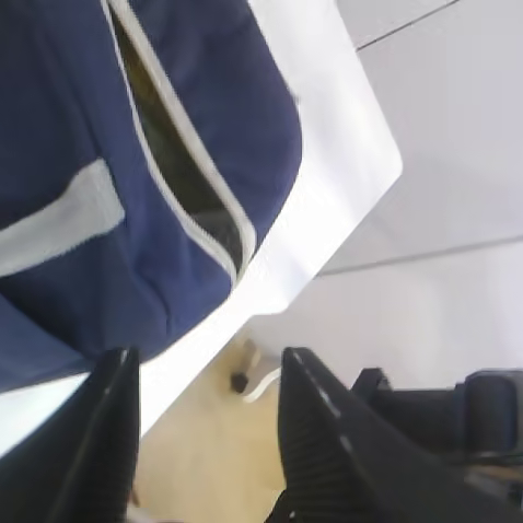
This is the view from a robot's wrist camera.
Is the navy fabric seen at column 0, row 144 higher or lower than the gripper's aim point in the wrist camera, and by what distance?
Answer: up 4.3 centimetres
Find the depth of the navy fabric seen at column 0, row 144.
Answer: 17.8 centimetres
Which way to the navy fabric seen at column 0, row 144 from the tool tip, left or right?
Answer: left
